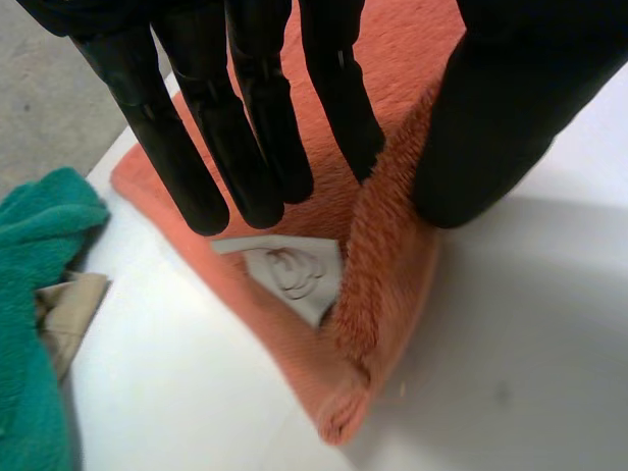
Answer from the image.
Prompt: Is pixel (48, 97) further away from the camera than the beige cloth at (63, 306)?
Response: Yes.

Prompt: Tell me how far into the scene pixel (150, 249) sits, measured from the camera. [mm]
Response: 254 mm.

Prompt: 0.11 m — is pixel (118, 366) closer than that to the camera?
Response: No.

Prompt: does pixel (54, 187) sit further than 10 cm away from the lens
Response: Yes.

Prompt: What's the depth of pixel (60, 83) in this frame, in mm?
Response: 516 mm.

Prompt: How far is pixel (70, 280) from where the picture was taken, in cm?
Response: 28.0 cm.

